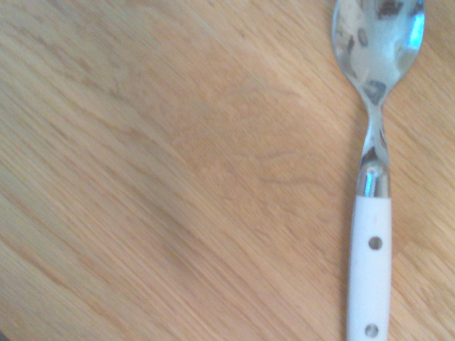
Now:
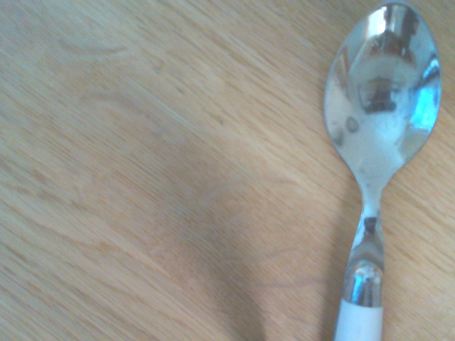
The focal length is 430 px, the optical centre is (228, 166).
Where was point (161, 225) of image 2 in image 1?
[183, 119]
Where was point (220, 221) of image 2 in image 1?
[233, 121]
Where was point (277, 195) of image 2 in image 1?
[283, 104]
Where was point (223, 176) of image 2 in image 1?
[240, 83]
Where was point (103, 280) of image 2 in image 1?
[130, 160]
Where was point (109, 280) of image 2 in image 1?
[134, 161]
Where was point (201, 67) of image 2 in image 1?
out of view
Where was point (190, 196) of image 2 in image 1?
[210, 97]
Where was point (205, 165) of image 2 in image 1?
[226, 71]
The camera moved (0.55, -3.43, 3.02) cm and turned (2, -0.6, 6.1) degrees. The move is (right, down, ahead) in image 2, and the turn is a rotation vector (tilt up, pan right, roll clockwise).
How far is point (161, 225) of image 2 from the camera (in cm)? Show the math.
Match in image 1: (183, 119)
Lens distortion: small
With the camera's turn undone = (183, 119) rotated by (-2, 0.6, -6.1) degrees = (184, 139)
Disparity in y = 139 − 225 = -86 px
Pixels from centre = 139 − 166 = -27 px
Depth = (focal length × move down − pixels from centre × move ahead) ÷ disparity = (430 × (-3.43) − (-27) × 3.02) ÷ (-86) = (-1474.9 − (-81.54)) ÷ (-86) = -1393.36 ÷ (-86) = 16.2 cm
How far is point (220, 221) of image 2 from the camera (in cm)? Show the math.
Match in image 1: (233, 121)
Lens distortion: small
With the camera's turn undone = (233, 121) rotated by (-2, 0.6, -6.1) degrees = (233, 136)
Disparity in y = 136 − 221 = -85 px
Pixels from centre = 136 − 166 = -30 px
Depth = (focal length × move down − pixels from centre × move ahead) ÷ disparity = (430 × (-3.43) − (-30) × 3.02) ÷ (-85) = (-1474.9 − (-90.6)) ÷ (-85) = -1384.3 ÷ (-85) = 16.3 cm
